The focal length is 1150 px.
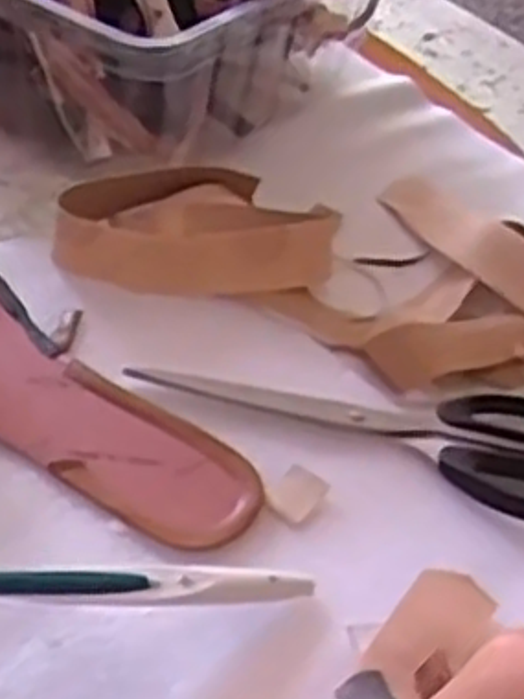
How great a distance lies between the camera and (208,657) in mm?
399

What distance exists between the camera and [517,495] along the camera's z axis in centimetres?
47.3

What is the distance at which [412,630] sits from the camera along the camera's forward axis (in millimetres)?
409

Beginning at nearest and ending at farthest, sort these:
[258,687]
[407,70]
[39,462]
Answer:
[258,687], [39,462], [407,70]

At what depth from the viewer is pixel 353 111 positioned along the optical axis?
0.676m

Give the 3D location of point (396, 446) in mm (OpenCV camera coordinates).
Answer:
(55, 39, 481)

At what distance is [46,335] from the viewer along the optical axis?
1.630ft

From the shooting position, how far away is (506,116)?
2.097m

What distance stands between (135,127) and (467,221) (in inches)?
7.08

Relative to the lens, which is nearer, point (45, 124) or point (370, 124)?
point (45, 124)

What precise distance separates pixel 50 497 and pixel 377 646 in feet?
0.433

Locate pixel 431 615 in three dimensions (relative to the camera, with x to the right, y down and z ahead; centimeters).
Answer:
(5.9, 9.3, 41.5)

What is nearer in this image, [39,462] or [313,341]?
[39,462]

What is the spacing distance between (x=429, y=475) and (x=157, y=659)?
0.139 m

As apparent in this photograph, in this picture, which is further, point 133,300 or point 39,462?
point 133,300

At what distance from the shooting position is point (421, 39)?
226.1 centimetres

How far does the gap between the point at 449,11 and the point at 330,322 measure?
1854 mm

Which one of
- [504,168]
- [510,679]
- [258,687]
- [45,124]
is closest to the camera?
[510,679]

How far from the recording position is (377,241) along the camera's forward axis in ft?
2.003

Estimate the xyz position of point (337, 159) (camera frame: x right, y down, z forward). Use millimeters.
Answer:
(43, -109, 657)

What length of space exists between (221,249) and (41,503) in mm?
155

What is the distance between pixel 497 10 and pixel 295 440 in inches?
82.43
